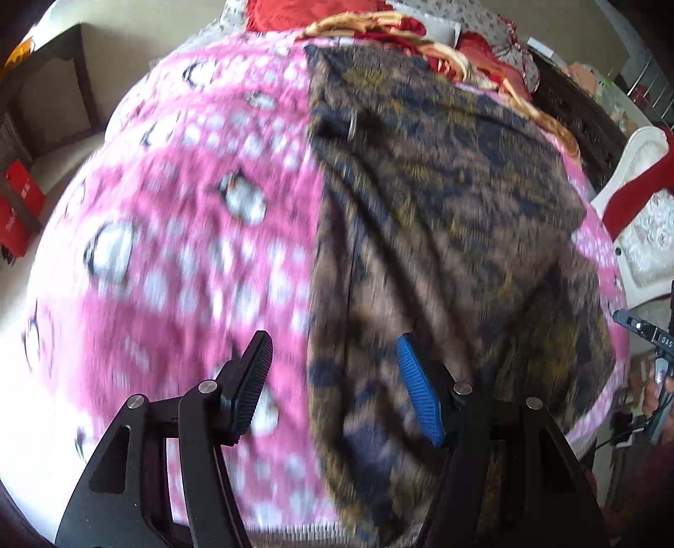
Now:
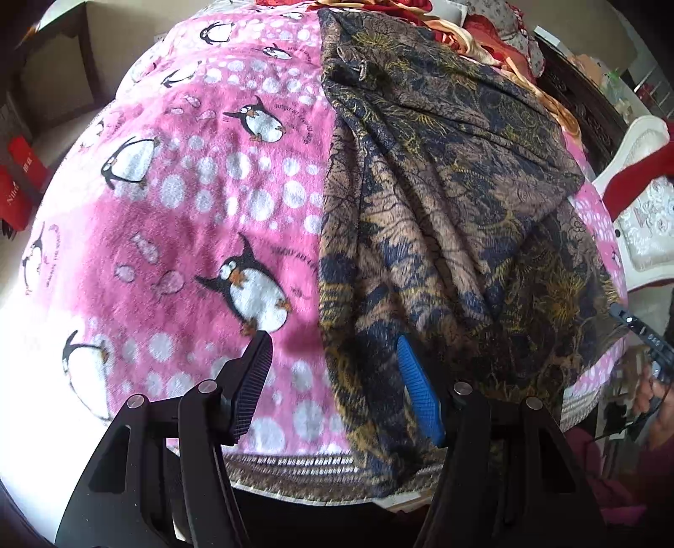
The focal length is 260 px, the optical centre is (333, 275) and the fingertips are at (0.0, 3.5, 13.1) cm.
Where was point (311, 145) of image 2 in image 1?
[297, 223]
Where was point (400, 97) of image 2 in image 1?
[393, 150]
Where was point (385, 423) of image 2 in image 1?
[372, 502]
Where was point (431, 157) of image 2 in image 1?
[426, 224]
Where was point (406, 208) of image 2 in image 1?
[397, 298]
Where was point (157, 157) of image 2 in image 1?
[136, 246]
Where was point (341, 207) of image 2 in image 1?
[328, 303]
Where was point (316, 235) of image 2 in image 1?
[303, 335]
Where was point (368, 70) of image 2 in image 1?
[358, 123]
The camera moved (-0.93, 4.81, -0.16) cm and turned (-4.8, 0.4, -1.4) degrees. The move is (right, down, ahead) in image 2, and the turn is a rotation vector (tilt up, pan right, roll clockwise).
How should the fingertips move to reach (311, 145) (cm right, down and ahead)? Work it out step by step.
Match in image 1: (297, 223)
Lens distortion: too large to triangulate
Depth by eye ≈ 19.0 cm
Right of the camera ≈ -1.8 cm
Down from the camera ≈ -10.5 cm
Offset = (right, down, depth) - fingertips = (-1.8, -10.5, 19.0) - (0.0, 3.5, 13.1) = (-1.8, -14.0, 5.9) cm
Would the fingertips close on that exact spot? no
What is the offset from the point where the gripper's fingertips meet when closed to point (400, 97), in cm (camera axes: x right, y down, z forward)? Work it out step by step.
Match in image 1: (393, 150)
Lens distortion: too large to triangulate
Depth by eye ≈ 22.3 cm
Right of the camera ≈ 7.2 cm
Down from the camera ≈ -19.1 cm
Offset = (right, down, depth) - fingertips = (7.2, -19.1, 22.3) - (0.0, 3.5, 13.1) = (7.2, -22.6, 9.2) cm
Would the fingertips close on that exact spot? no
